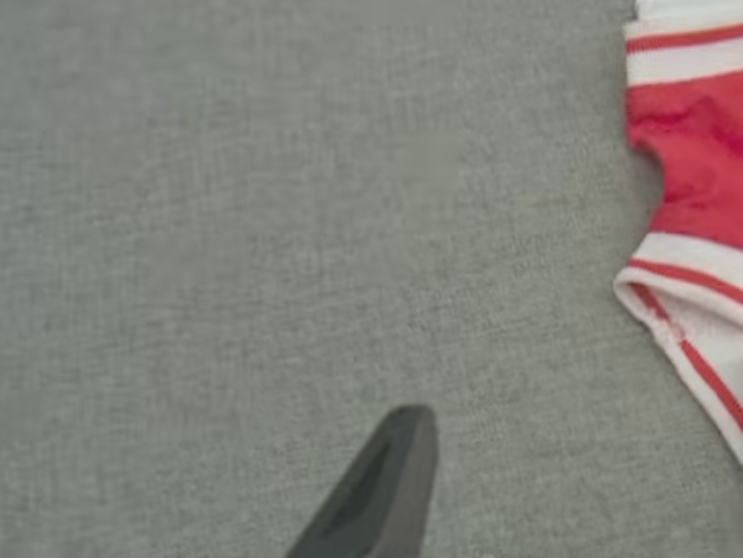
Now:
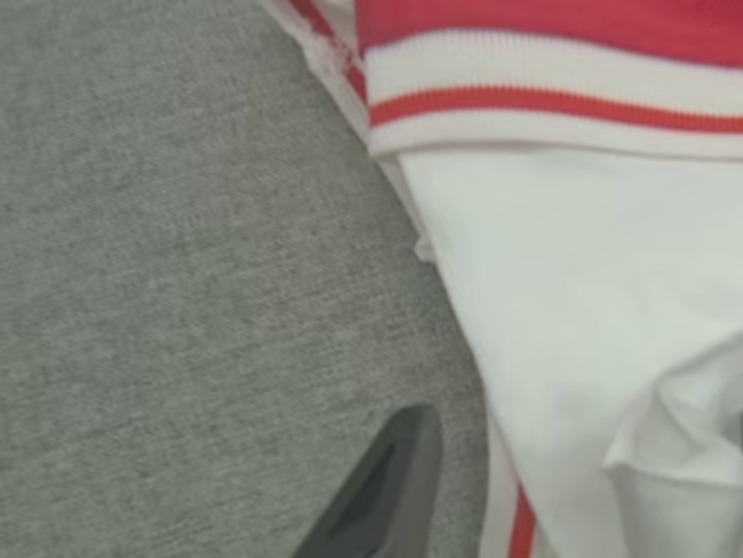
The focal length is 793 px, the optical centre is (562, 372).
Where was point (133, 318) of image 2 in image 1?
[526, 506]
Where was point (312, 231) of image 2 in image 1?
[656, 448]
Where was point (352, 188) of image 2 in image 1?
[685, 416]
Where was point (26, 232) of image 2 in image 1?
[444, 429]
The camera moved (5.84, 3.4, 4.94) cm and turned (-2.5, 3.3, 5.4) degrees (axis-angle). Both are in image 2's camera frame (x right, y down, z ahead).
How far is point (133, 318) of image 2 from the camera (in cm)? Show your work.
Match in image 1: (526, 506)
Lens distortion: small
Without the rotation = (526, 506) rotated by (2.5, -3.3, -5.4) degrees = (492, 476)
Disparity in x = 492 - 133 = 359 px
Pixels from centre = 492 - 562 = -70 px
Depth = (focal length · move right - pixels from centre · move ahead) / disparity = (793 · 5.84 - (-70) · 4.94) / 359 = (4631.12 - (-345.8)) / 359 = 4976.92 / 359 = 13.9 cm
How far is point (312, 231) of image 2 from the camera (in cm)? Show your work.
Match in image 1: (656, 448)
Lens distortion: small
Without the rotation = (656, 448) rotated by (2.5, -3.3, -5.4) degrees = (615, 406)
Disparity in x = 615 - 312 = 303 px
Pixels from centre = 615 - 562 = 53 px
Depth = (focal length · move right - pixels from centre · move ahead) / disparity = (793 · 5.84 - 53 · 4.94) / 303 = (4631.12 - 261.82) / 303 = 4369.3 / 303 = 14.4 cm
